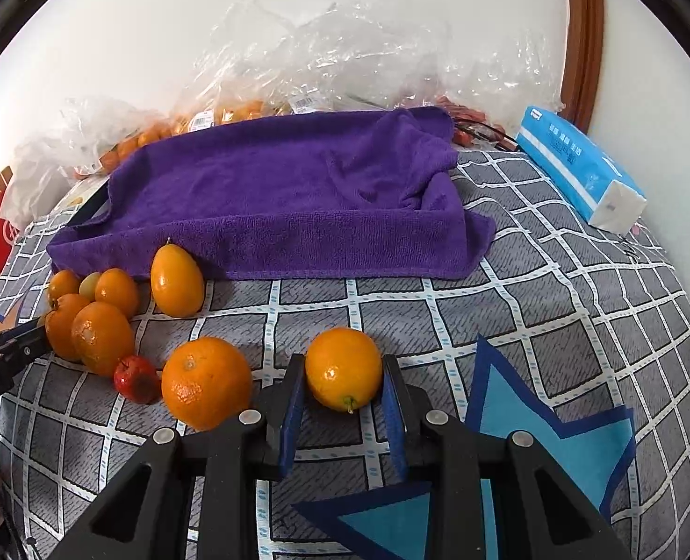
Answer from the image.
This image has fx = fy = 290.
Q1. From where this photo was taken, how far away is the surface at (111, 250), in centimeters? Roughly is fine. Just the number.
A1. 15

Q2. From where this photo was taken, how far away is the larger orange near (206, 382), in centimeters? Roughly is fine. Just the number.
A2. 9

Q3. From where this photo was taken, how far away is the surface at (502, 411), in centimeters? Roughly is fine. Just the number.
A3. 10

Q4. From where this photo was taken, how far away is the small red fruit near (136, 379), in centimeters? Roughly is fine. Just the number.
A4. 10

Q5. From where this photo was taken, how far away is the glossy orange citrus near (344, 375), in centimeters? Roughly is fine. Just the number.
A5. 10

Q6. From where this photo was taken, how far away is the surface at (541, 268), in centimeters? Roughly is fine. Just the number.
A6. 15

